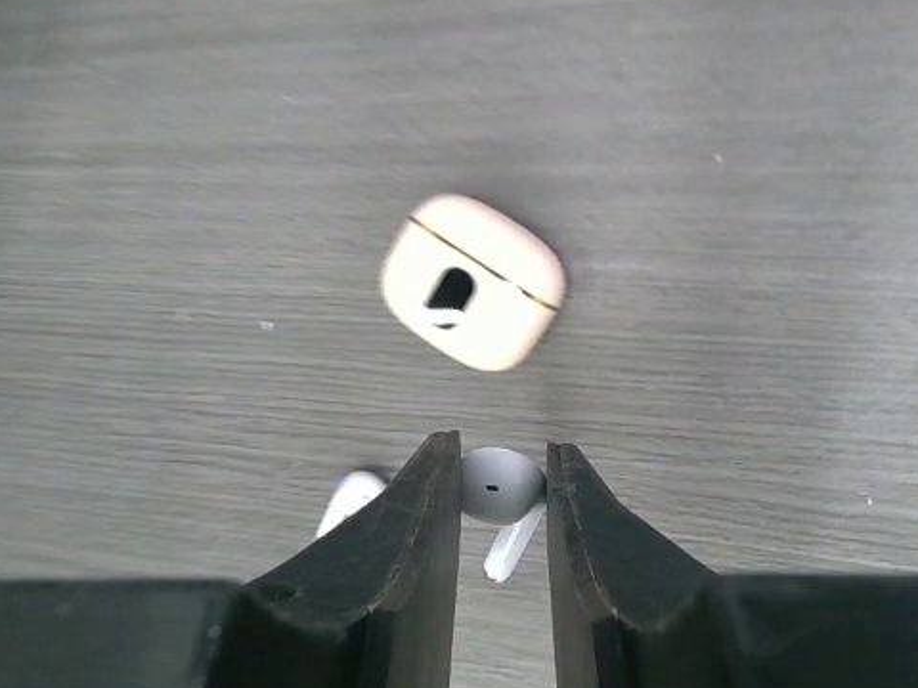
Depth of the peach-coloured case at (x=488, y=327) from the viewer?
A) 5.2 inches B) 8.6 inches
B)
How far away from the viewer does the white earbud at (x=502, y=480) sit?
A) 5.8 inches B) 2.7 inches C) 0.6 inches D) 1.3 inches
A)
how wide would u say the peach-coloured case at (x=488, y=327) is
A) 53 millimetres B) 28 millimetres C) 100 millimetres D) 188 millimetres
A)
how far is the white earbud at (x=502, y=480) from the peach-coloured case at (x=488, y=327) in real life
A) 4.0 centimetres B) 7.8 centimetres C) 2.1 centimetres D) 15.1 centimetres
B)
